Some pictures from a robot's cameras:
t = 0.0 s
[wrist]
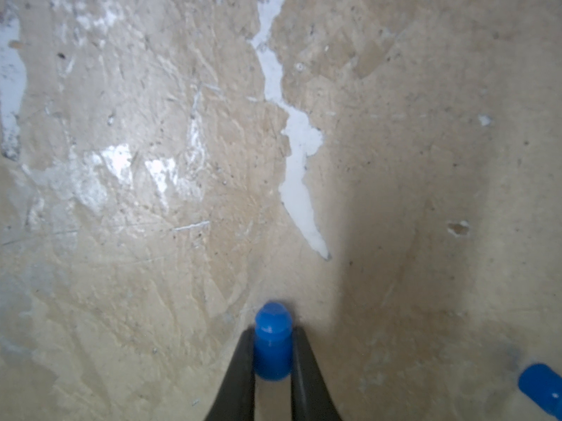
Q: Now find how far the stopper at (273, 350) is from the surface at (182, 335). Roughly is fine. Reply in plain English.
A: A straight line from the surface at (182, 335) to the stopper at (273, 350) would be 4 centimetres long.
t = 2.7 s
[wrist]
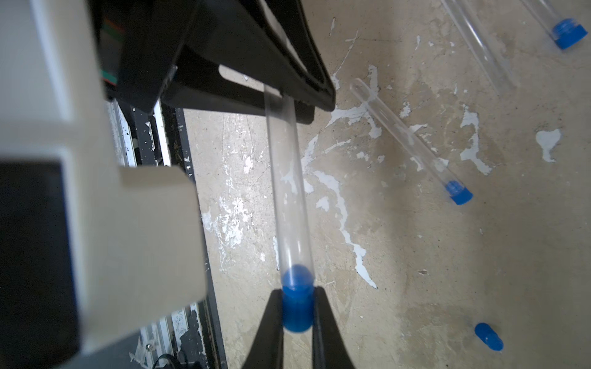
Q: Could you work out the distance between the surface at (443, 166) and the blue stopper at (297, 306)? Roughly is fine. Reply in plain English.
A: A straight line from the surface at (443, 166) to the blue stopper at (297, 306) would be 21 centimetres long.
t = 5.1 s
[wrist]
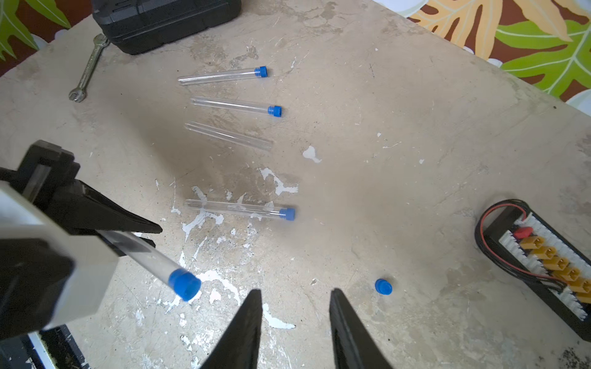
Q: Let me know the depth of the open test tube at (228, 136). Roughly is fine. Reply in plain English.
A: As far as I can tell, the open test tube at (228, 136) is 34 centimetres from the camera.
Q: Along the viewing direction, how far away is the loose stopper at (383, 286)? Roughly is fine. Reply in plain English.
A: The depth of the loose stopper at (383, 286) is 25 centimetres.
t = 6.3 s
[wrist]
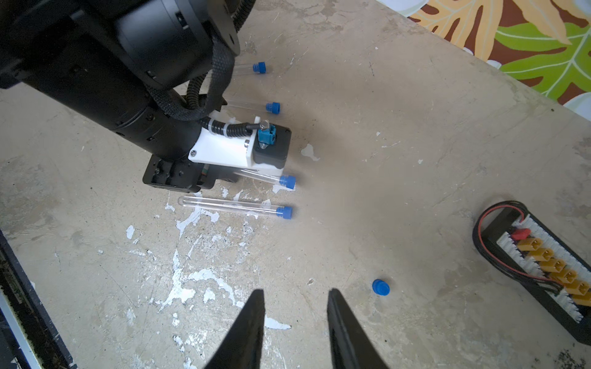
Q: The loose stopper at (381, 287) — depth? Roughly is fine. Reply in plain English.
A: Along the camera's viewing axis, the loose stopper at (381, 287) is 24 centimetres out.
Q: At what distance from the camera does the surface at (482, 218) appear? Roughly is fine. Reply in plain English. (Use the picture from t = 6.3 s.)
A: Along the camera's viewing axis, the surface at (482, 218) is 26 centimetres out.
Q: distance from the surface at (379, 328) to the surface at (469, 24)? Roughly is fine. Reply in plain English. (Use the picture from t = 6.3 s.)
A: Measured in 3D, the distance from the surface at (379, 328) to the surface at (469, 24) is 47 centimetres.
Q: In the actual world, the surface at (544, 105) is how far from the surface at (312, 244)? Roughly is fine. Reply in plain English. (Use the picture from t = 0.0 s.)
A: The distance from the surface at (544, 105) to the surface at (312, 244) is 10 centimetres.
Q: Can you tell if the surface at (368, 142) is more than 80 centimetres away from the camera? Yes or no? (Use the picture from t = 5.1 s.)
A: no
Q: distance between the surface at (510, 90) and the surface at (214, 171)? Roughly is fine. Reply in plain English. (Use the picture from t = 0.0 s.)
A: The vector from the surface at (510, 90) to the surface at (214, 171) has a length of 11 centimetres.
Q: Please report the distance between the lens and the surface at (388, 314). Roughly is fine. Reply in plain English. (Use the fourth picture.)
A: The surface at (388, 314) is at a depth of 25 centimetres.
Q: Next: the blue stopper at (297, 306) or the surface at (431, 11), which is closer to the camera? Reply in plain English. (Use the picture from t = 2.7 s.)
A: The nearer to the camera, of the blue stopper at (297, 306) and the surface at (431, 11), is the blue stopper at (297, 306).
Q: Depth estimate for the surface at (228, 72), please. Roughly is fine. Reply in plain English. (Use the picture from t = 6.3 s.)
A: The surface at (228, 72) sits 13 centimetres from the camera.
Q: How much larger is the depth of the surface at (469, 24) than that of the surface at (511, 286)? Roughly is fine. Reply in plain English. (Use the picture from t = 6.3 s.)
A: The extra depth of the surface at (469, 24) over the surface at (511, 286) is 10 centimetres.
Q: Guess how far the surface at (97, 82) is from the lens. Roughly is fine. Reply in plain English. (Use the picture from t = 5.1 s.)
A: Along the camera's viewing axis, the surface at (97, 82) is 38 centimetres out.
